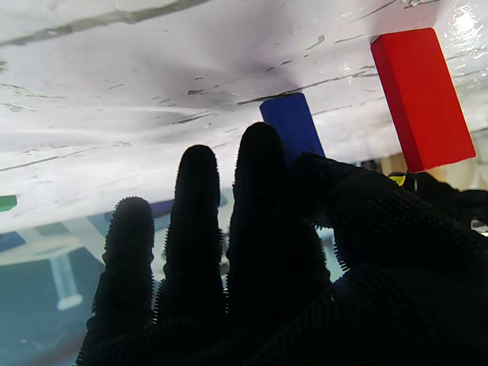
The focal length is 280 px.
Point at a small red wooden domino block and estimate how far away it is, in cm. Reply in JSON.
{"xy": [421, 97], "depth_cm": 8.5}
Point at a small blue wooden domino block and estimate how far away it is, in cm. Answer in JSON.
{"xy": [291, 124], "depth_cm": 11.2}
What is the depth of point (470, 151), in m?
0.086
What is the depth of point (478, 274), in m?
0.053
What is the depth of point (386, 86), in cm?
9.0
